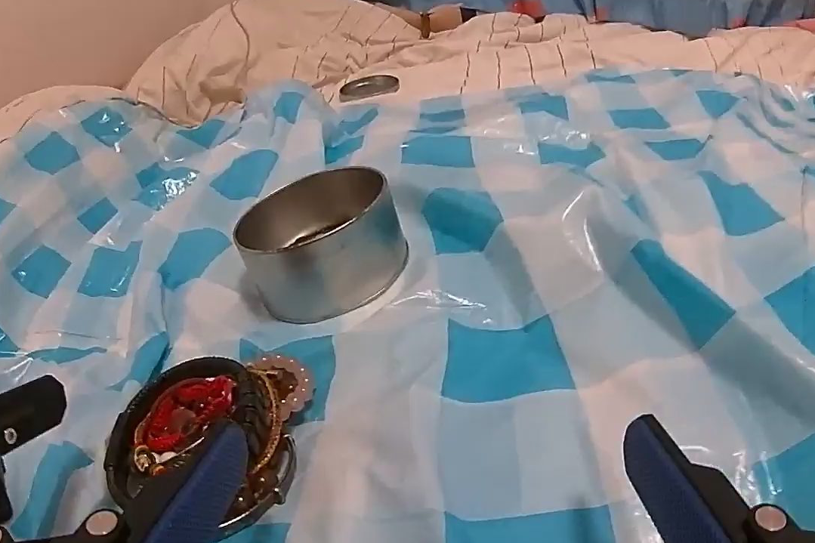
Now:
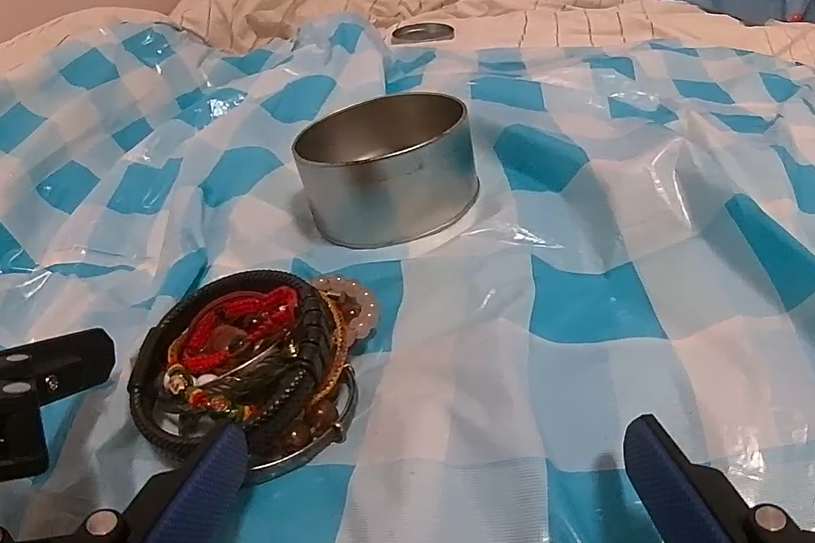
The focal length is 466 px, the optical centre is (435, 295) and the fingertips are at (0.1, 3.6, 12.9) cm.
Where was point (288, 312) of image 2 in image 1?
[228, 397]
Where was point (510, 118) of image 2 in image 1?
[437, 180]
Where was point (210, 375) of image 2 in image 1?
[170, 453]
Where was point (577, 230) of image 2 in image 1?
[498, 287]
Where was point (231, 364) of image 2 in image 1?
[185, 443]
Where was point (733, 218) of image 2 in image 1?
[640, 264]
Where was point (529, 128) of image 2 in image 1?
[453, 189]
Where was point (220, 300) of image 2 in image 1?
[175, 387]
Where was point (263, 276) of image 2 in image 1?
[209, 363]
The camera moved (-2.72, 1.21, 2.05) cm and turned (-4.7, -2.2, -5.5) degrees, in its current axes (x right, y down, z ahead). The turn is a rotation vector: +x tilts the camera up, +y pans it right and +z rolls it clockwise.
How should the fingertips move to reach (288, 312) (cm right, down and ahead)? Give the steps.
Match in image 1: (228, 397)
Lens distortion: too large to triangulate
Depth by eye ≈ 15.0 cm
Right of the camera ≈ -4.9 cm
Down from the camera ≈ 0.6 cm
From the fingertips = (right, down, depth) - fingertips = (-4.9, 0.6, 15.0) - (0.1, 3.6, 12.9) = (-5.0, -3.0, 2.1) cm
Between the fingers? no
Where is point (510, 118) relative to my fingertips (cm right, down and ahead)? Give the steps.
Match in image 1: (437, 180)
Lens distortion: too large to triangulate
Depth by eye ≈ 28.1 cm
Right of the camera ≈ 4.9 cm
Down from the camera ≈ -11.4 cm
From the fingertips = (right, down, depth) - fingertips = (4.9, -11.4, 28.1) - (0.1, 3.6, 12.9) = (4.8, -15.0, 15.2) cm
Between the fingers? no
